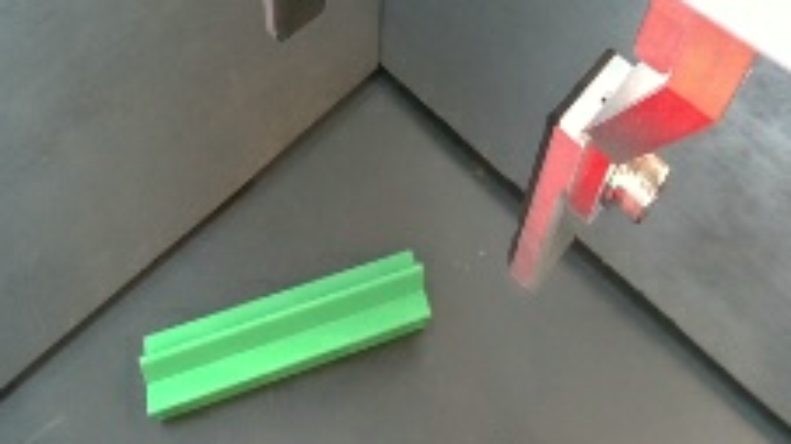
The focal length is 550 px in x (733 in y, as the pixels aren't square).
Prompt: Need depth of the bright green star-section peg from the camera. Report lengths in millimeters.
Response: Looks like 289 millimetres.

